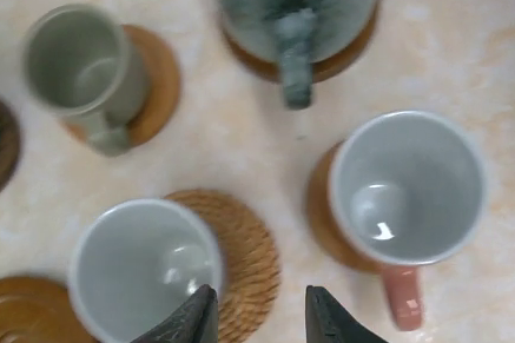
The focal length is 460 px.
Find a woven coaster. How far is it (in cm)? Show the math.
Location: (252, 259)
Edge pixels: (210, 190), (256, 329)
Span in the image = sqrt((256 - 210)^2 + (329 - 190)^2) = 146 px
True span ≈ 9.3 cm
Depth = focal length * true span / span in the image = 460 * 9.3 / 146 = 29.3 cm
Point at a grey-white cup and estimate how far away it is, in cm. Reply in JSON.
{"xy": [84, 73], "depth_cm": 30.8}
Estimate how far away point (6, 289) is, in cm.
29.9
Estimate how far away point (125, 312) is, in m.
0.225
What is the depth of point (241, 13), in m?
0.243
